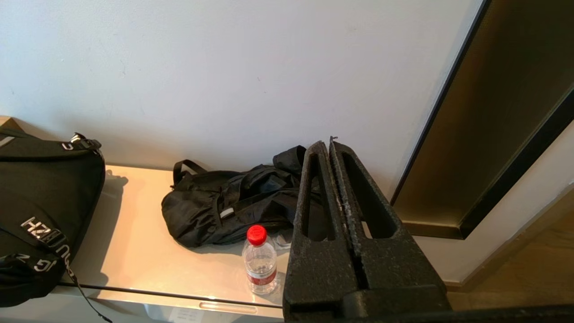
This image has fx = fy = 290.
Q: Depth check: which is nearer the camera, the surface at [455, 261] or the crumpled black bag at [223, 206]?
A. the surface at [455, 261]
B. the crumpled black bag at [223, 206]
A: B
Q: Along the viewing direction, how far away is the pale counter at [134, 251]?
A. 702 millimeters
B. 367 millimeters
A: A
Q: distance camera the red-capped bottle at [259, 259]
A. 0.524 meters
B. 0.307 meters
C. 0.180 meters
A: A
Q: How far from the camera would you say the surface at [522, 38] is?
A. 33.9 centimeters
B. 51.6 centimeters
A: B
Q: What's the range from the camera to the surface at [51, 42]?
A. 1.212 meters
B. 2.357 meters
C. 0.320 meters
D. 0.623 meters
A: D
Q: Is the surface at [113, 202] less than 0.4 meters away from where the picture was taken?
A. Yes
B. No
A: B
